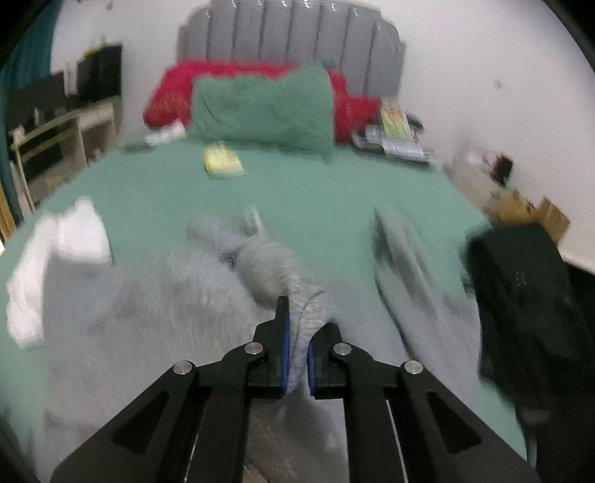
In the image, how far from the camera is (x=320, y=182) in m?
0.578

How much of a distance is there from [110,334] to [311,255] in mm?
309

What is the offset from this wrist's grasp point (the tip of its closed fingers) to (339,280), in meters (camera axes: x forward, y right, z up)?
(0.191, 0.062, -0.010)

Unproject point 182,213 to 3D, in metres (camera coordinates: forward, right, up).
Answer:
(0.408, -0.221, 0.068)

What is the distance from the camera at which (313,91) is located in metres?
0.668

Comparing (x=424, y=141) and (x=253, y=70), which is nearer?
(x=253, y=70)

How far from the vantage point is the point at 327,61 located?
41.81 inches

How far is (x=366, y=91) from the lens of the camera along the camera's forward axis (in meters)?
1.181

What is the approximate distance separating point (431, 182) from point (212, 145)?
843 mm

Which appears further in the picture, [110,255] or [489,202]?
[489,202]

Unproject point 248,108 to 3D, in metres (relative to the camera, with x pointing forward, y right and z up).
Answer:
(0.725, -0.175, 0.517)

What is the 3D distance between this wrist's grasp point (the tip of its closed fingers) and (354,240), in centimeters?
29.7

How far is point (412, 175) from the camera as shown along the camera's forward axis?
754 mm

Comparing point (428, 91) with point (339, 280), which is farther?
point (428, 91)

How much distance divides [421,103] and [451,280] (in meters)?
1.566

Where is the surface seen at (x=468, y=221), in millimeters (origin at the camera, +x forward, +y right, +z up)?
(549, 526, 81)

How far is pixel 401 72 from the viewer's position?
1.076 m

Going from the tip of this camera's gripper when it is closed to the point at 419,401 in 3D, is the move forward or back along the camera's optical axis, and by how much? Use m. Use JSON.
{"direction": "back", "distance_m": 0.081}

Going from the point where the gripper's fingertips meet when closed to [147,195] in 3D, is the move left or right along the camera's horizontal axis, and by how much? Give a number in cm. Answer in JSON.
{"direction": "left", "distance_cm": 35.0}

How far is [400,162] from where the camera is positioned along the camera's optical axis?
0.848m

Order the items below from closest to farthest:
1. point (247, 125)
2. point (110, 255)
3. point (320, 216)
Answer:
1. point (110, 255)
2. point (320, 216)
3. point (247, 125)

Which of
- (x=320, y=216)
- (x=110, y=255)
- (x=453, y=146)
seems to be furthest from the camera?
(x=453, y=146)

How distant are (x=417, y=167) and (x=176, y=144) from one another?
1.014m

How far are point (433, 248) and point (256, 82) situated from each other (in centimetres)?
87.7

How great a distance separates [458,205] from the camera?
2.046 feet

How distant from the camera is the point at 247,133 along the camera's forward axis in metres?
0.743

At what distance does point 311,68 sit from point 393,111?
0.474 m
